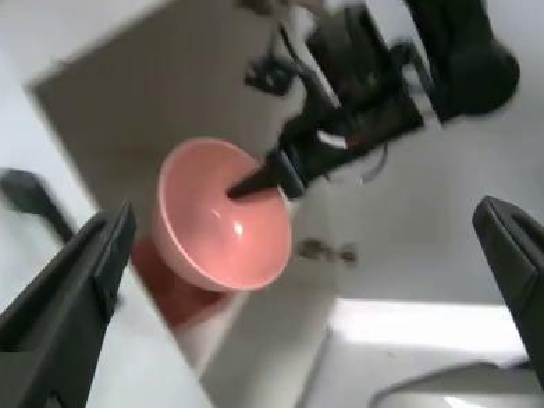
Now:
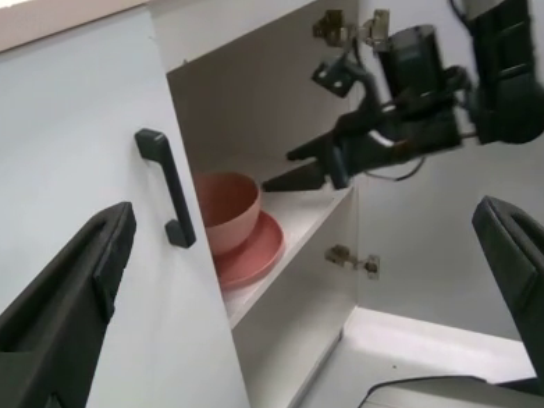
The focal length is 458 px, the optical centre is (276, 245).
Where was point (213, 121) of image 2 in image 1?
[145, 126]
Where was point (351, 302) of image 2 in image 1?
[332, 295]
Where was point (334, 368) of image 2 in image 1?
[328, 369]
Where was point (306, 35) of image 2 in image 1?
[228, 7]
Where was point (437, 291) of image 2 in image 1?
[424, 270]
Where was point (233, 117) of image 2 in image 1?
[165, 118]
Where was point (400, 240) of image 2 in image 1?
[374, 222]
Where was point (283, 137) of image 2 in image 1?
[225, 131]
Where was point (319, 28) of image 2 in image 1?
out of view
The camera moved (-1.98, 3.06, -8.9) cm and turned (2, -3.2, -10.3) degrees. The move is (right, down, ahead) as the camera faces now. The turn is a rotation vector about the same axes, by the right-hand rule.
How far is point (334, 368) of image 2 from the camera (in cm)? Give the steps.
Match in image 1: (328, 369)
Lens distortion: small
Corrected for the turn = (328, 369) rotated by (-2, 3.2, 10.3) degrees = (330, 397)
Parallax in y = 397 - 368 = 29 px
Pixels from centre = 397 - 245 = 152 px
Depth = (focal length · move down - pixels from centre · move ahead) / parallax = (458 · 3.06 - 152 · (-8.9)) / 29 = (1401.48 - (-1352.8)) / 29 = 2754.28 / 29 = 95.0 cm
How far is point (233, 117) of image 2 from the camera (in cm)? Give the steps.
Match in image 1: (165, 118)
Lens distortion: small
Corrected for the turn = (165, 118) rotated by (-2, 3.2, 10.3) degrees = (215, 121)
Parallax in x = 215 - 233 = -18 px
Pixels from centre = 215 - 276 = -61 px
Depth = (focal length · move right - pixels from centre · move ahead) / parallax = (458 · (-1.98) - (-61) · (-8.9)) / (-18) = (-906.84 - 542.9) / (-18) = -1449.74 / (-18) = 80.5 cm
